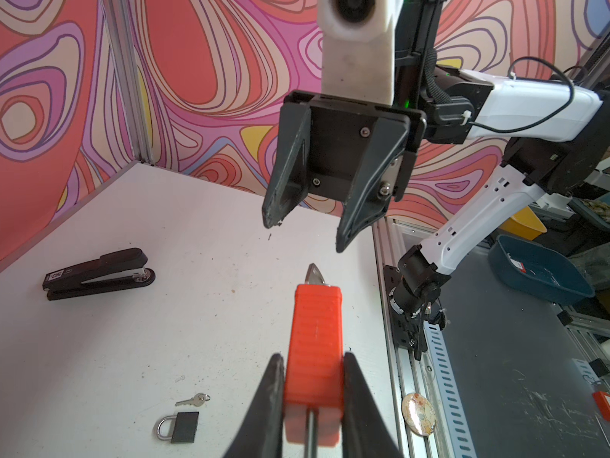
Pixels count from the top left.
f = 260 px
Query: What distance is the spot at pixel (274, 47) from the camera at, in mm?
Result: Approximately 580 millimetres
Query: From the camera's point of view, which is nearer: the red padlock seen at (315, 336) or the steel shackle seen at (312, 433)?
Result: The steel shackle
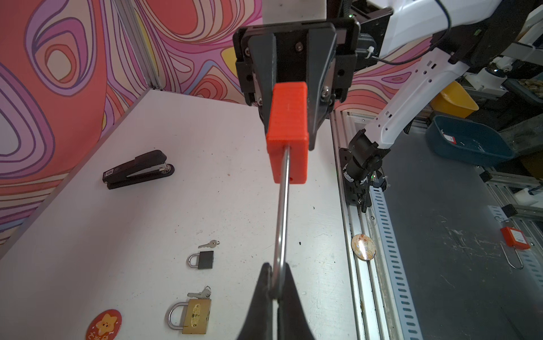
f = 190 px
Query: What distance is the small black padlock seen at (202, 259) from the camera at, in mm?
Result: Approximately 401 millimetres
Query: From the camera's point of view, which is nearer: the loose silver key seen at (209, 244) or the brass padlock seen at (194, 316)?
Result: The brass padlock
